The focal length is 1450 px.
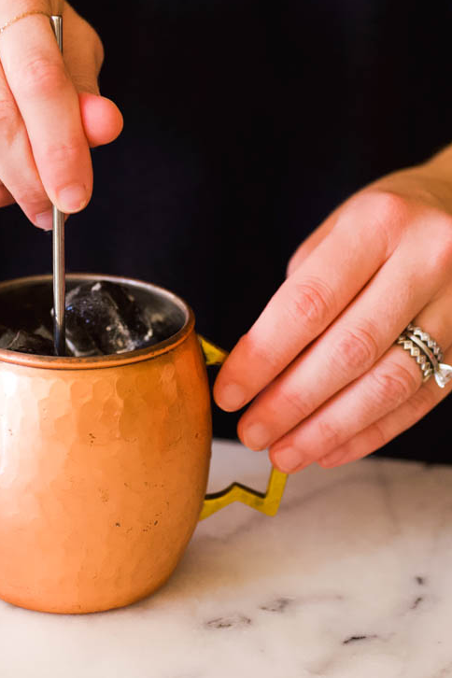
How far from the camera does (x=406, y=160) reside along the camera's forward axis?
0.99 metres

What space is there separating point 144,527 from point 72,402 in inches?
2.6

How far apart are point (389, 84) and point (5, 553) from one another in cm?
48

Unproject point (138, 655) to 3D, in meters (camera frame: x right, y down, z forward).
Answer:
(-0.04, 0.13, 0.60)

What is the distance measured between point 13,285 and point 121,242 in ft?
1.07

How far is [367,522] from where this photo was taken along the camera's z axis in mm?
724

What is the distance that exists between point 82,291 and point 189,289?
335 mm

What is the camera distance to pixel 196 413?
62 centimetres

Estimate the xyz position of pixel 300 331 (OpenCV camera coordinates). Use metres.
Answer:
(0.03, 0.00, 0.65)

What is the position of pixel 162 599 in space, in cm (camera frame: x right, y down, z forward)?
(-3, 11, 65)

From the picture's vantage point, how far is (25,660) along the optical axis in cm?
59

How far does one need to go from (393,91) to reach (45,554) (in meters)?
0.47

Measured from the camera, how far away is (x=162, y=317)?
651mm

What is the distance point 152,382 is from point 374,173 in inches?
16.6

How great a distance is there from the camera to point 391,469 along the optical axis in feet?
2.57

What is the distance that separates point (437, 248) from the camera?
0.67 meters

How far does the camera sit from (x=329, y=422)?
665 mm

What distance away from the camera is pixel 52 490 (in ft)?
1.91
